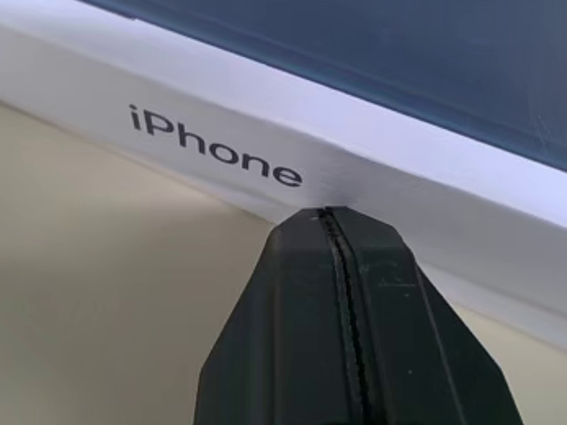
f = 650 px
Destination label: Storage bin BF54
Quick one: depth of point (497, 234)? 3.4 in
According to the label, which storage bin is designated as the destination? Storage bin BF54
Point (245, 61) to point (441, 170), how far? 1.2 in
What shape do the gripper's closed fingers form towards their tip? A tapered, narrowing shape
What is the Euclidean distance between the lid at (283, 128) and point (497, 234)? 1.3 in
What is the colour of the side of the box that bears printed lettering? The side of the box is white.
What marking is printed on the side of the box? The word "iPhone" is printed on the side of the box.
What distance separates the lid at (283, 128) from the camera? 3.3 in
